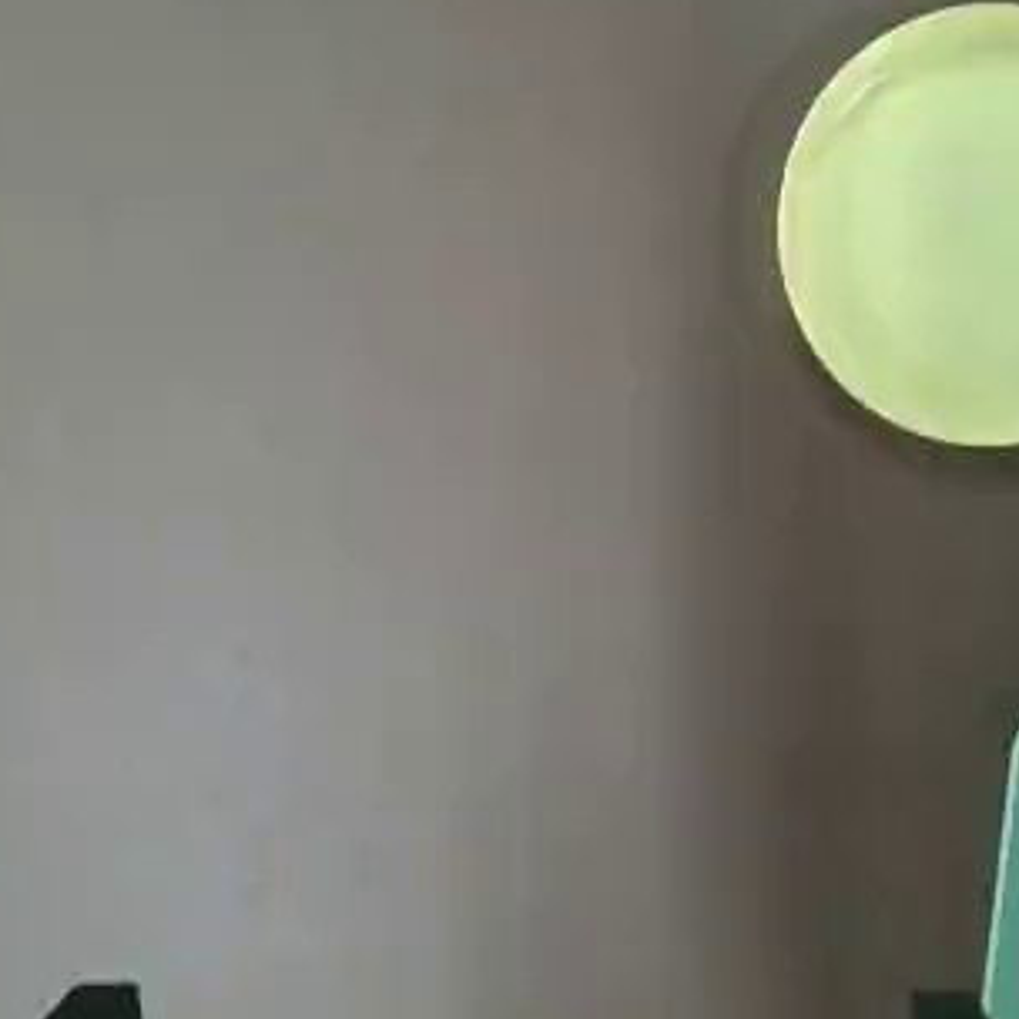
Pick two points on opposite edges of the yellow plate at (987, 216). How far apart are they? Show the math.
Real size ≈ 18.5 cm
Edge pixels: (990, 5), (990, 444)
Size in pixels = 444 − 5 = 439 px
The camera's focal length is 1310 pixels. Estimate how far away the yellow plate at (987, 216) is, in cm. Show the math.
Distance from the camera = focal length × real size / size in pixels = 1310 × 18.5 / 439 = 55.2 cm
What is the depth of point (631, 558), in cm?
57.9
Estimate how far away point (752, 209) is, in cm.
56.7
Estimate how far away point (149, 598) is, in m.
0.569
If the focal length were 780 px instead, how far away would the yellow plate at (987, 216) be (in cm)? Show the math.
Distance from the camera = focal length × real size / size in pixels = 780 × 18.5 / 439 = 32.9 cm
